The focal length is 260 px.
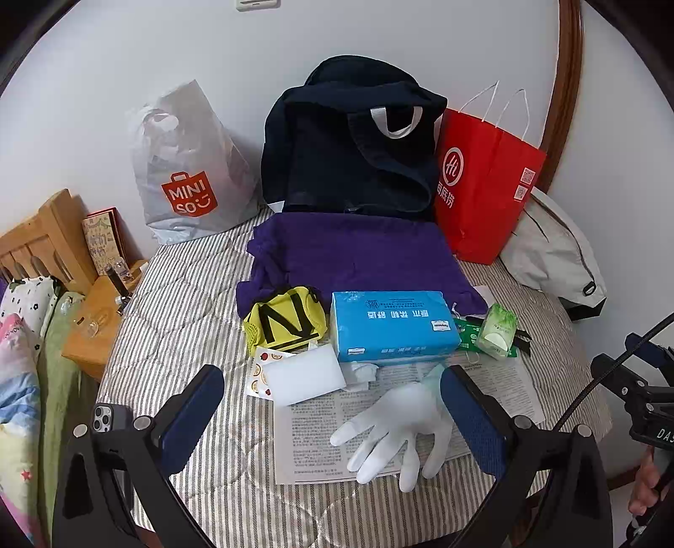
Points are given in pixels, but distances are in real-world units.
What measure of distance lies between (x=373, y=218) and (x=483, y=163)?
0.791ft

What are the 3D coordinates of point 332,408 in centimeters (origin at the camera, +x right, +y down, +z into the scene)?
(-0.1, 13.4, 28.0)

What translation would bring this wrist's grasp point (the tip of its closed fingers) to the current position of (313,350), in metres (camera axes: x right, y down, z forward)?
(-0.021, 0.025, 0.134)

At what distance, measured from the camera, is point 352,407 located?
11.07 inches

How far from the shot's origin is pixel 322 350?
0.866 feet

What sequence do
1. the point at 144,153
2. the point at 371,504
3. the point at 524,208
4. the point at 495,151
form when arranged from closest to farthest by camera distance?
the point at 371,504
the point at 144,153
the point at 495,151
the point at 524,208

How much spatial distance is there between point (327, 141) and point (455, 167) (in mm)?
263

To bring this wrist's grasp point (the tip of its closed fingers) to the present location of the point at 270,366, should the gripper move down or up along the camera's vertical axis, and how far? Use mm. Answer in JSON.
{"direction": "down", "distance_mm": 42}

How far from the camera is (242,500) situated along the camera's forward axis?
195mm

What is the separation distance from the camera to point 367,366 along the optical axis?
295 mm

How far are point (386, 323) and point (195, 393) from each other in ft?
0.800

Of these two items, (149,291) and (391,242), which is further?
(391,242)

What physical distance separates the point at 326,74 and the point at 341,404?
1.929 feet

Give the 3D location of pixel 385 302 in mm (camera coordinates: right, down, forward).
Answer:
(65, 12, 317)

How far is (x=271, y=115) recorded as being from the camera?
414 mm

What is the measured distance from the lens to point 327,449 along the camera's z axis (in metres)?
0.243

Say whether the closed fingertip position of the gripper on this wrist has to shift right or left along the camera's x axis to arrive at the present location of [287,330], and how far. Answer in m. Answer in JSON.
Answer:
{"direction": "left", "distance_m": 0.058}

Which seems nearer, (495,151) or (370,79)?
(495,151)

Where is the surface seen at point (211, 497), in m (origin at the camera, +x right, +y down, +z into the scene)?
(-0.133, 0.222, 0.191)

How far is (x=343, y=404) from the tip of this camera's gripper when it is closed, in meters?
0.182

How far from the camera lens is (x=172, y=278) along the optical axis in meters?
0.402

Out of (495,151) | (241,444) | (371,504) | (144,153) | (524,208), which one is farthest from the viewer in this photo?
(524,208)

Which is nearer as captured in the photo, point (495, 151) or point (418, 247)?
point (495, 151)

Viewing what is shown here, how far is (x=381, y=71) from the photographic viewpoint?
379mm

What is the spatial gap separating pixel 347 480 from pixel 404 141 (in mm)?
570

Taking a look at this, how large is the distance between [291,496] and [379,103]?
1.790 feet

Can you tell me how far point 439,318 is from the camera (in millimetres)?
305
